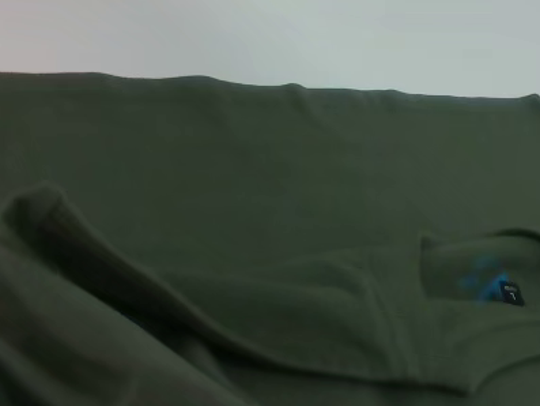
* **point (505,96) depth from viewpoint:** 0.68 m
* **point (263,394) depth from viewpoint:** 0.32 m
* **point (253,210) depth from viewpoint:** 0.42 m
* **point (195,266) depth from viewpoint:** 0.37 m
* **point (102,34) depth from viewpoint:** 0.53 m
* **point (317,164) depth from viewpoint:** 0.48 m
